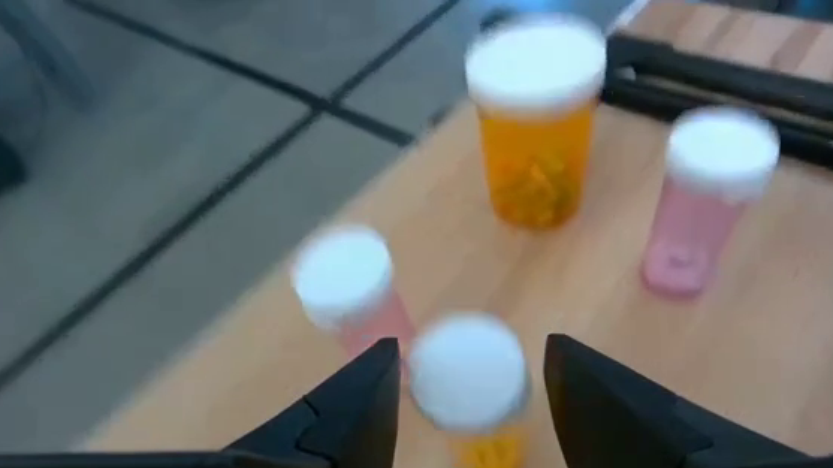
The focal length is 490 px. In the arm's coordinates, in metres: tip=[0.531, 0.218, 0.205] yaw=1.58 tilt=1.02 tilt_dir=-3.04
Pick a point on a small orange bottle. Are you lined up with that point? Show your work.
Small orange bottle: at (470, 392)
Spot straight below the gripper: (471, 358)
Offset right in the picture ~ 0.000 m
Offset up in the picture ~ -0.010 m
Picture right, in the arm's axes = (cos(yaw), sin(yaw)) = (cos(1.58), sin(1.58)) = (-0.009, 1.000)
Picture up, in the arm's axes = (-sin(yaw), cos(yaw)) = (-1.000, -0.009)
Move = offset right * picture right + offset up * picture up = 0.000 * (-0.009, 1.000) + (-0.010) * (-1.000, -0.009) = (0.010, 0.000) m
Goal = tip + move = (0.531, 0.218) + (0.010, 0.000) = (0.541, 0.218) m
Distance to move = sqrt(0.010**2 + 0.000**2) = 0.010 m
Lined up (within 0.02 m)? 0.010 < 0.02, so yes
